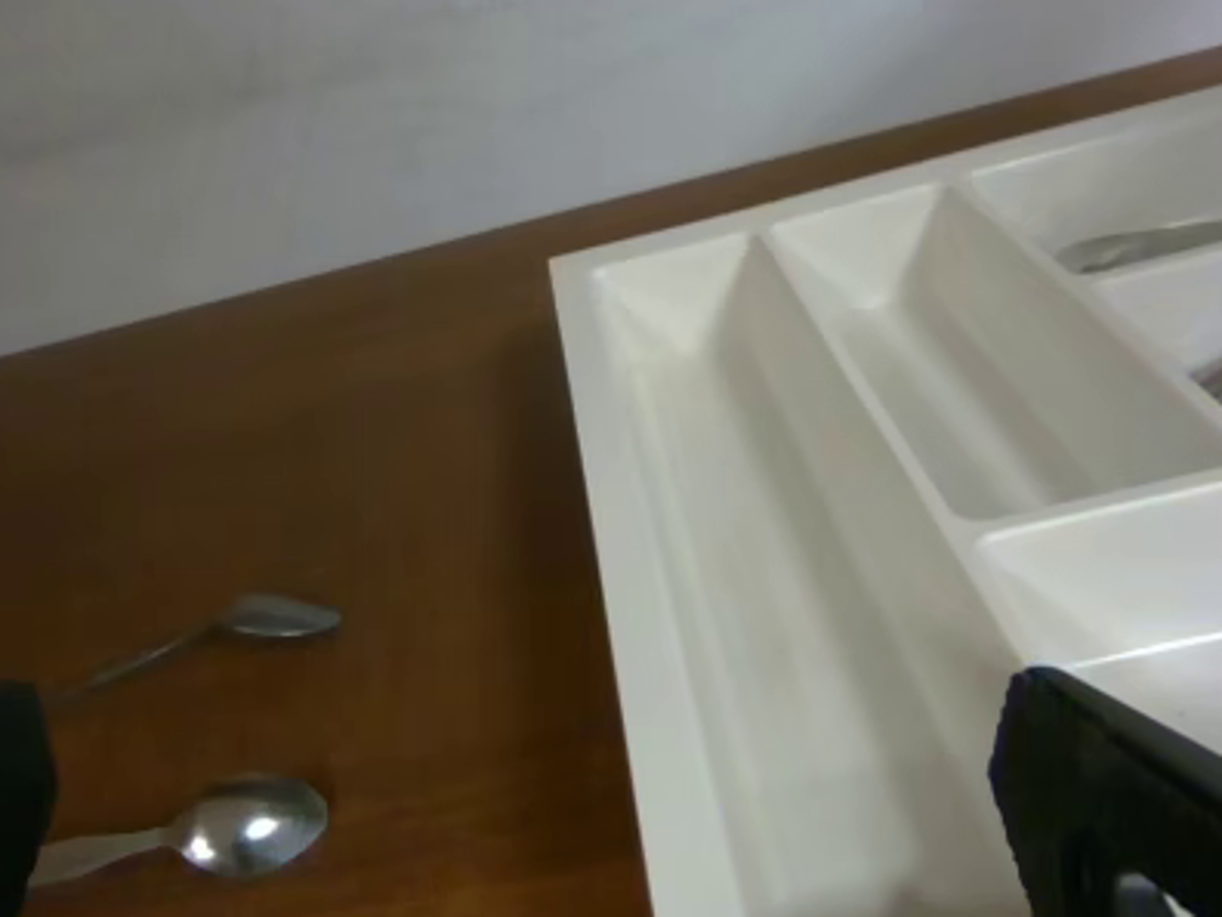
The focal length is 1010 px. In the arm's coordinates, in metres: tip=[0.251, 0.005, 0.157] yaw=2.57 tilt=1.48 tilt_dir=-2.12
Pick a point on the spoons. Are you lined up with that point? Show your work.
Spoons: at (236, 625)
Spot straight below the gripper: below the picture
Offset right in the picture ≈ -0.151 m
Offset up in the picture ≈ 0.200 m
Picture right, in the arm's axes = (cos(yaw), sin(yaw)) = (cos(2.57), sin(2.57)) = (-0.841, 0.541)
Picture up, in the arm's axes = (-sin(yaw), cos(yaw)) = (-0.541, -0.841)
Move = offset right × picture right + offset up × picture up = -0.151 × (-0.841, 0.541) + 0.200 × (-0.541, -0.841) = (0.019, -0.250) m
New position = tip + move = (0.251, 0.005) + (0.019, -0.250) = (0.270, -0.245) m
Distance to move = √(0.019² + (-0.250)²) = 0.251 m
Lined up (within 0.02 m)? 0.251 ≥ 0.02, so no
